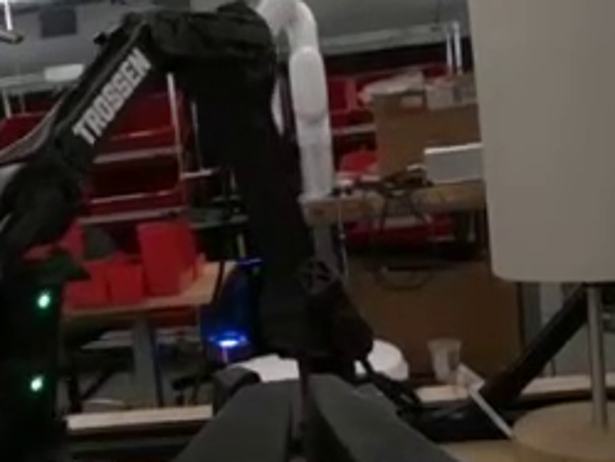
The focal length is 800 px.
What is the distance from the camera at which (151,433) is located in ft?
2.686

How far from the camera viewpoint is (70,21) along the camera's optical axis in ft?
16.089

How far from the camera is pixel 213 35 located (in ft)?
2.181

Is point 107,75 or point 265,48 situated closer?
point 107,75

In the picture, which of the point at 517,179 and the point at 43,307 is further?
the point at 517,179

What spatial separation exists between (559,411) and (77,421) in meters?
0.516

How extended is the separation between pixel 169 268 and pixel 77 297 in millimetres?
273

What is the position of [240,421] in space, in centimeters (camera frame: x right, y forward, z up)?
(-0.7, 8.7, -2.1)

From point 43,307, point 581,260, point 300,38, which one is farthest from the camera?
point 300,38

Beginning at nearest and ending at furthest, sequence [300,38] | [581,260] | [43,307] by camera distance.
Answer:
[43,307] → [581,260] → [300,38]

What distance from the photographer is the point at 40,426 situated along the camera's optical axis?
52.6 cm

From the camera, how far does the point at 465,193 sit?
235.8 centimetres

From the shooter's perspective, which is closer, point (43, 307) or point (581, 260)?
point (43, 307)

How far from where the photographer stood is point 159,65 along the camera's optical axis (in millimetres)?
636

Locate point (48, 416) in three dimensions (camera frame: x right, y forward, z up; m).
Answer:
(-0.179, 0.531, -0.127)

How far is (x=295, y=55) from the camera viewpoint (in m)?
2.312

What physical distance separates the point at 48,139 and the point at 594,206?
394 millimetres

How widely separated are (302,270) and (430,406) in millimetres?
199

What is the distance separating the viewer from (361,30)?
4.896 metres

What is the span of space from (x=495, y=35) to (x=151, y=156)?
2918mm

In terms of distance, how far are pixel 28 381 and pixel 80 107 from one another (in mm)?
197

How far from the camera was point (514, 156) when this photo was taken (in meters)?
0.636

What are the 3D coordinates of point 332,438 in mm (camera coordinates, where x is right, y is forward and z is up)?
(3, 87, -23)
